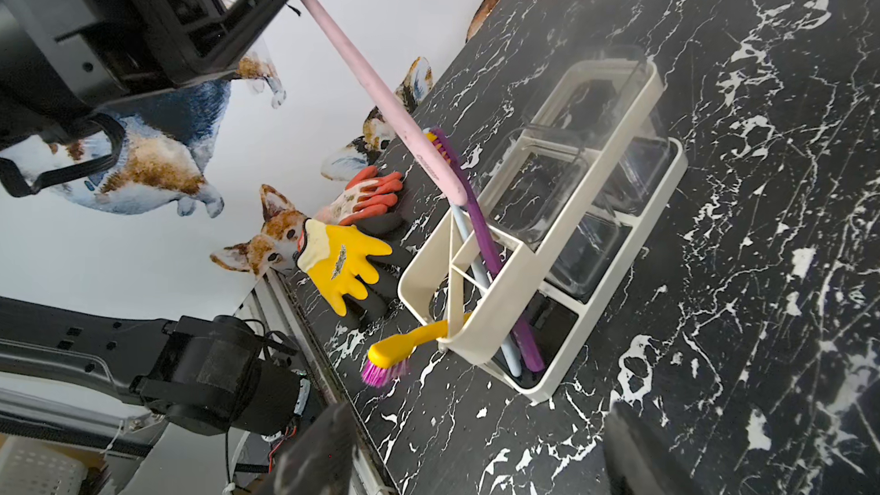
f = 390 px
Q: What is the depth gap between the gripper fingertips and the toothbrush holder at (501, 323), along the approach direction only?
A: 115mm forward.
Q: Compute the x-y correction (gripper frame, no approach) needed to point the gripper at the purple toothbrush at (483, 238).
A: You'd move 1mm right and 42mm down.
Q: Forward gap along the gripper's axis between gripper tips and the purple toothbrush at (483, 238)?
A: Around 145mm forward.
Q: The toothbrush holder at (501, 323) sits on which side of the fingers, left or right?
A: Looks like right.
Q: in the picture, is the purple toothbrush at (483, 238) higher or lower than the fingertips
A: The purple toothbrush at (483, 238) is higher in the picture.
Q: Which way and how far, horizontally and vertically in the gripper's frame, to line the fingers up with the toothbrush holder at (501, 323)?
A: Move the gripper 12mm right and 79mm down.
